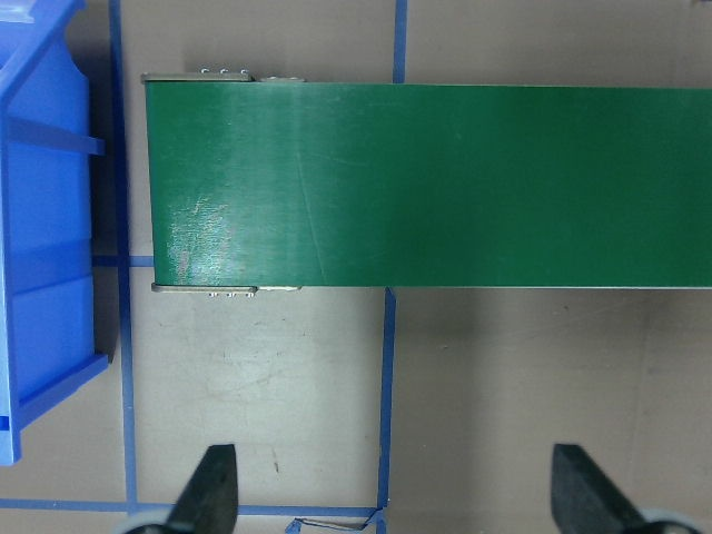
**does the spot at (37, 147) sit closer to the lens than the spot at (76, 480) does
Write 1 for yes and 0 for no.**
1

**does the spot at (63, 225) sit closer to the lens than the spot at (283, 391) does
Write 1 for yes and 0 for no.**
1

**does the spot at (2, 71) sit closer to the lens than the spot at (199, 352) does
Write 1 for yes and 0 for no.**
1

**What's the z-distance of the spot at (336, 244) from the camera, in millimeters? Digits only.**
390

